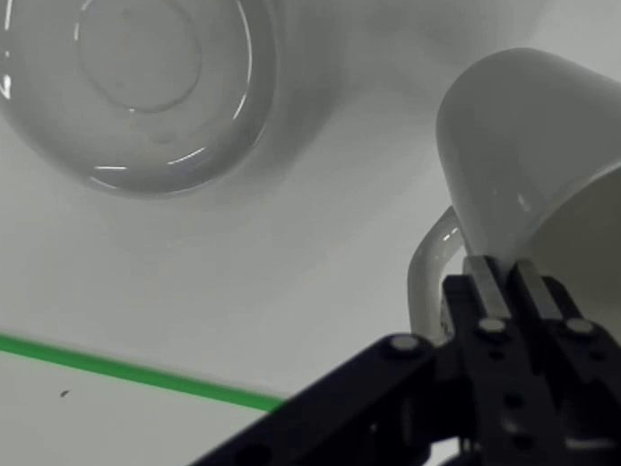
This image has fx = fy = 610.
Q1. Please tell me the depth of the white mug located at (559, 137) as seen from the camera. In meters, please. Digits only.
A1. 0.159

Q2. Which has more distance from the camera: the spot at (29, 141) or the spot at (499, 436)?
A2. spot at (29, 141)

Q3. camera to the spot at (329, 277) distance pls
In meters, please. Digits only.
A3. 0.346

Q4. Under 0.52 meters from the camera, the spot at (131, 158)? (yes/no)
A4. yes

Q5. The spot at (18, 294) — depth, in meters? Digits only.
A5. 0.379

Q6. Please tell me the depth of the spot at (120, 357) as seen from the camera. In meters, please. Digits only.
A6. 0.387

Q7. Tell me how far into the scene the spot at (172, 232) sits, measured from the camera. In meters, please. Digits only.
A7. 0.348

